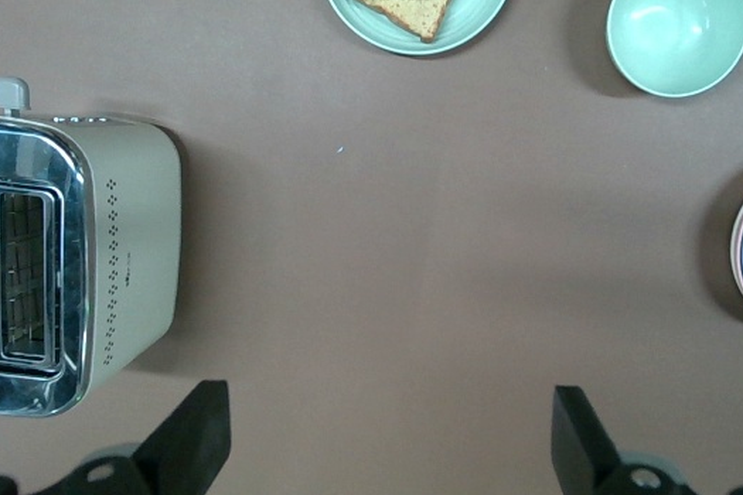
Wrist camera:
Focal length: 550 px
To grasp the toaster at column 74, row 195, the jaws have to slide left.
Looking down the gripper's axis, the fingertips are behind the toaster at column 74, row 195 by 10.6 inches.
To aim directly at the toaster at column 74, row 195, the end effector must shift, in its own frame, up.
